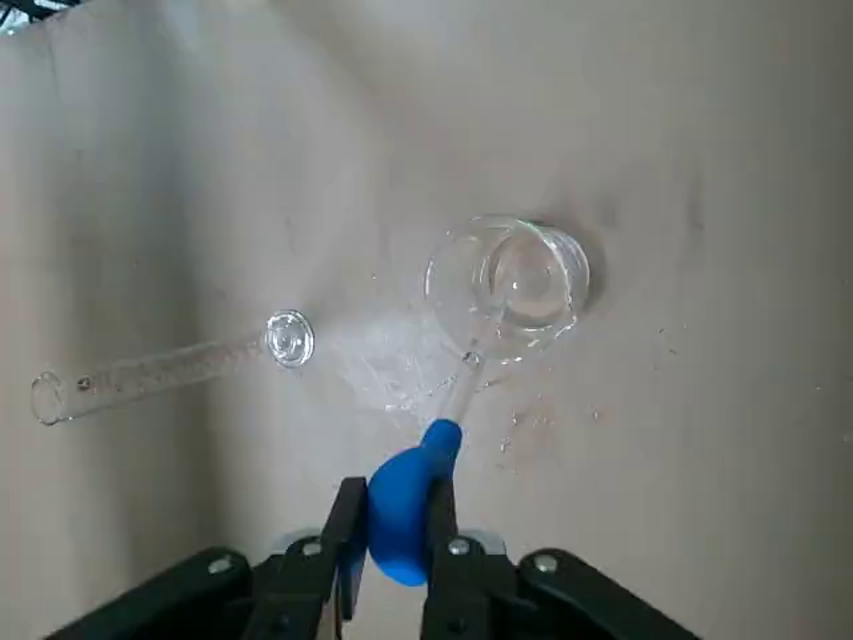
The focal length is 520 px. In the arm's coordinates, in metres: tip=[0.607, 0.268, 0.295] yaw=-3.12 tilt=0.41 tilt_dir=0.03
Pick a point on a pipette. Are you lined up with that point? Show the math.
Pipette: pixel (404, 507)
Going straight down, the gripper lands at: (561, 349)
Offset right in the picture ~ 0.008 m, ignoring height (the point only appears left of the landing spot because of the viewpoint)
Offset up in the picture ~ 0.007 m, ignoring height (the point only appears below the landing spot because of the viewpoint)
Picture right, in the arm's axes = (cos(yaw), sin(yaw)) = (cos(-3.12), sin(-3.12)) = (-1.000, -0.022)
Picture up, in the arm's axes = (-sin(yaw), cos(yaw)) = (0.022, -1.000)
Move = offset right * picture right + offset up * picture up = 0.008 * (-1.000, -0.022) + 0.007 * (0.022, -1.000) = (-0.008, -0.007) m
Goal = tip + move = (0.607, 0.268) + (-0.008, -0.007) = (0.599, 0.261) m
Length of the move = sqrt((-0.008)**2 + (-0.007)**2) = 0.011 m
Lined up (within 0.02 m)? 0.011 < 0.02, so yes
